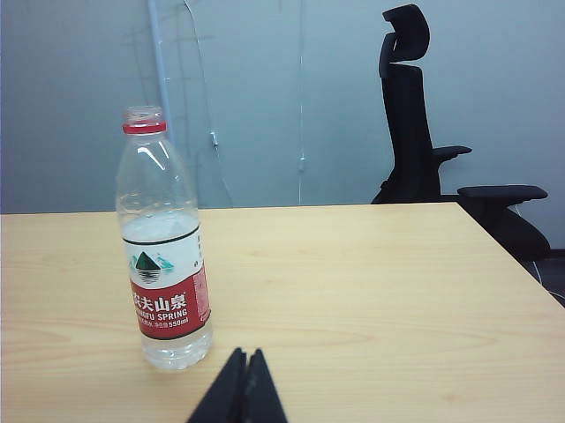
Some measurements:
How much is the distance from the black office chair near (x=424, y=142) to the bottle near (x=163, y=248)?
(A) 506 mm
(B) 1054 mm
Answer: B
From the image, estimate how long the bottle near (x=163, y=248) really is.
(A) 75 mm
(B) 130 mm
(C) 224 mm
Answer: C
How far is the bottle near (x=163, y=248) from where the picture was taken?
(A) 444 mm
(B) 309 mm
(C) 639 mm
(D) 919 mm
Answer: B
